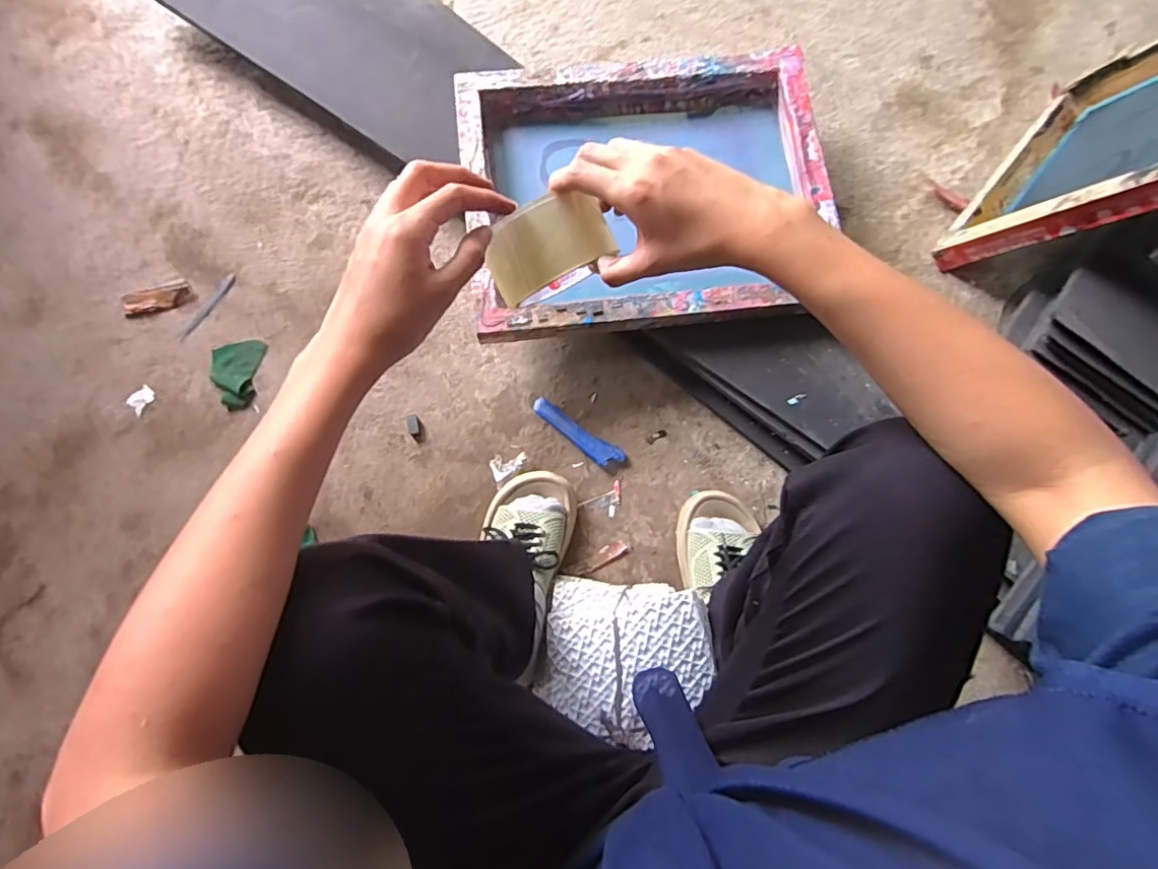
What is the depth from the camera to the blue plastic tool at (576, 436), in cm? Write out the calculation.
Opposite edges: (532, 404), (625, 466)
Actual size across the line of sight ≈ 14.3 cm
Apparent size = √((625 - 532)² + (466 - 404)²) = 112 px
Focal length ≈ 560 px
Distance = focal length × actual size / apparent size = 560 × 14.3 / 112 = 71.5 cm
